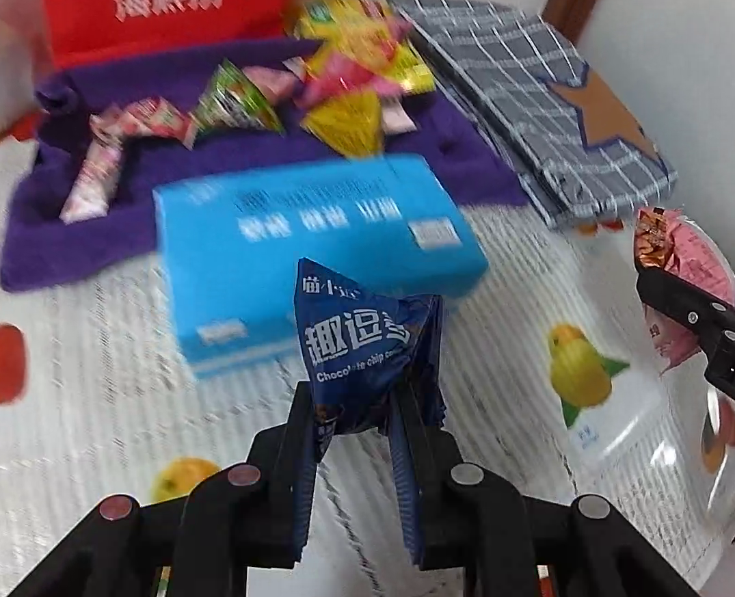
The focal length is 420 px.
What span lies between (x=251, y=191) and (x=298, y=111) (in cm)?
15.5

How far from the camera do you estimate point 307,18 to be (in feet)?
1.169

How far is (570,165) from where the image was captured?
32.2 centimetres

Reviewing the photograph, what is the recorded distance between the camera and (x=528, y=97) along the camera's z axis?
0.396 meters

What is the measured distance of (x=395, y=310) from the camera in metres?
0.119

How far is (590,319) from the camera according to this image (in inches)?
11.04

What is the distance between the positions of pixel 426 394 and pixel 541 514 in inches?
2.30

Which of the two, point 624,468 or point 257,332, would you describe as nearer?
point 257,332

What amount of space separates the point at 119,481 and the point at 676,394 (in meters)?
0.375

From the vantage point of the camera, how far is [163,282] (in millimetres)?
224

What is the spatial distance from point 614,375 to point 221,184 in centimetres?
27.6

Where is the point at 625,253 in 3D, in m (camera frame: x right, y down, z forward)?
(0.238, -0.040, 0.333)

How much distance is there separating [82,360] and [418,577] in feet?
0.675

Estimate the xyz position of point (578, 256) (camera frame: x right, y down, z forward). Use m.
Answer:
(0.173, -0.033, 0.313)

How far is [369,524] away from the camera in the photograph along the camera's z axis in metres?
0.180

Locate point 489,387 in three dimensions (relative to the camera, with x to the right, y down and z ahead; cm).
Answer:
(7.1, 5.2, 23.5)

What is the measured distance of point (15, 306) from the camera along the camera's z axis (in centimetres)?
19.1

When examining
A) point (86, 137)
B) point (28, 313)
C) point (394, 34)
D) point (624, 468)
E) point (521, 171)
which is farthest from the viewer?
point (521, 171)

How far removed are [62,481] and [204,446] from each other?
0.263 feet

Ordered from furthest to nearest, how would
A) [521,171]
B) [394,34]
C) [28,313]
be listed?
[521,171]
[394,34]
[28,313]

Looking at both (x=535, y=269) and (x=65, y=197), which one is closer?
(x=65, y=197)

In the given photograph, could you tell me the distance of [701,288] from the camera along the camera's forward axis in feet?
0.468

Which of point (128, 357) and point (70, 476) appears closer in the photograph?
point (70, 476)
